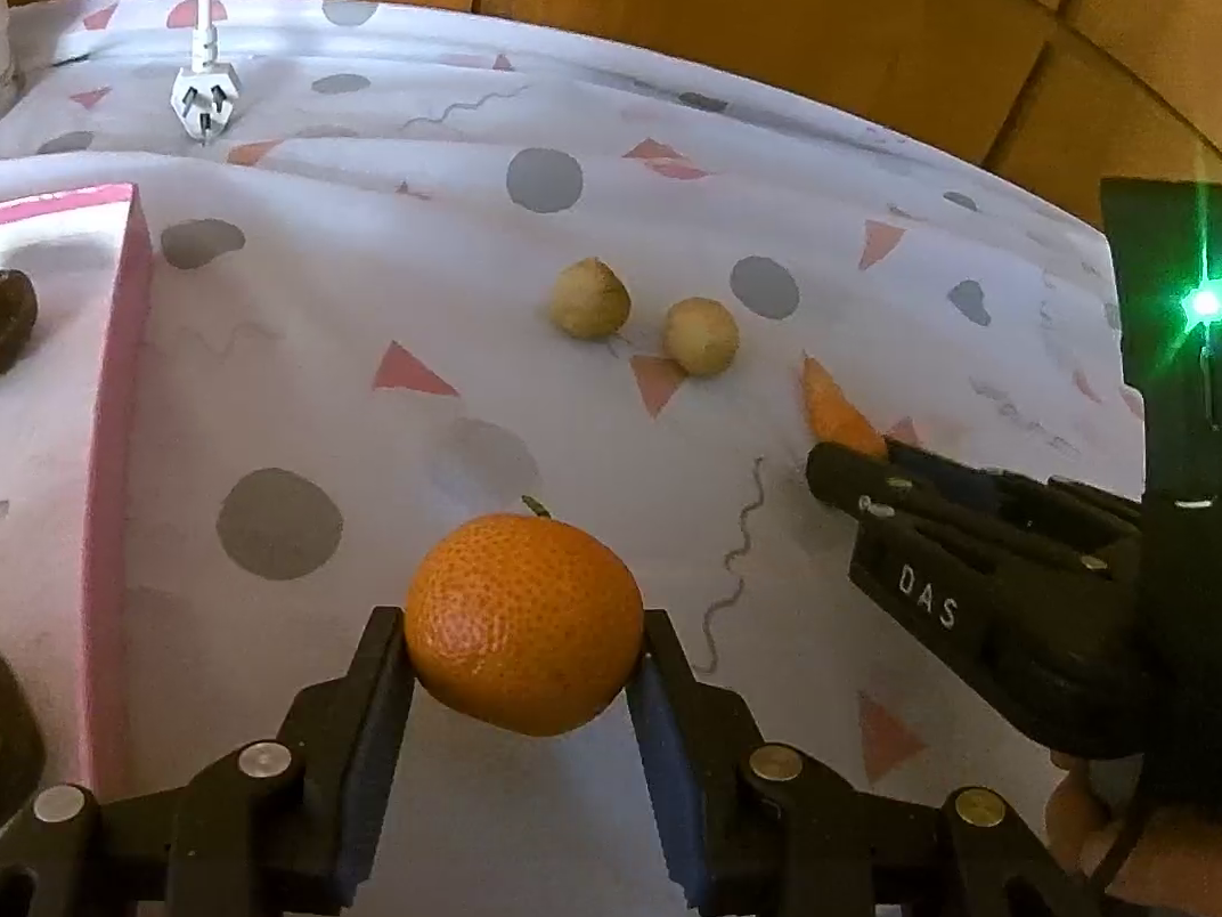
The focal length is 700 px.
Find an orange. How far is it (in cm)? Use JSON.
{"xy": [524, 616], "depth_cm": 10.4}
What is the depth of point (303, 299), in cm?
21.1
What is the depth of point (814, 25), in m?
0.35
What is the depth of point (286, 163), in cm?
25.0
